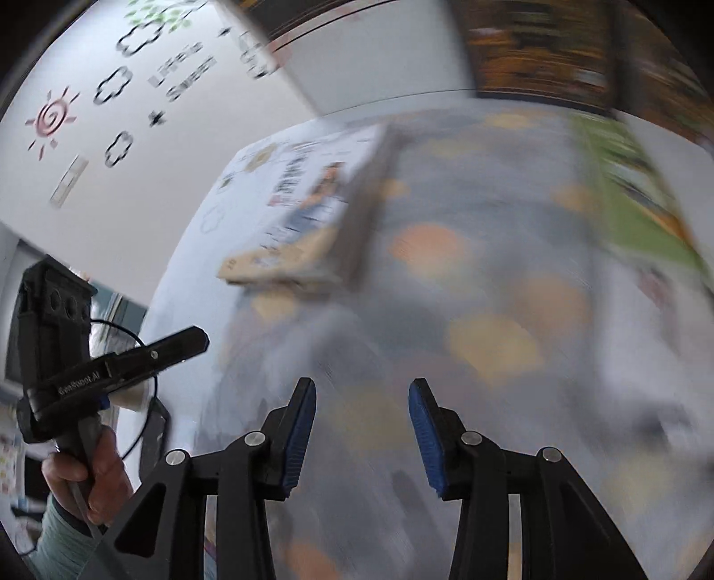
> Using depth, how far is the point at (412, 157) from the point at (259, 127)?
167.7 centimetres or so.
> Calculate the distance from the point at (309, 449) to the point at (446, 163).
I get 28.4 centimetres.
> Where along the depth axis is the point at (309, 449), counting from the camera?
Roughly 18.6 centimetres from the viewpoint.
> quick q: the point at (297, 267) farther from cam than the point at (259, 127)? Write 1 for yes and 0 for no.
0
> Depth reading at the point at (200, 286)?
37.1 centimetres or so.
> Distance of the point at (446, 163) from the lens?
Maybe 23.7 centimetres.
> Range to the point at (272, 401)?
Around 21.9 centimetres.
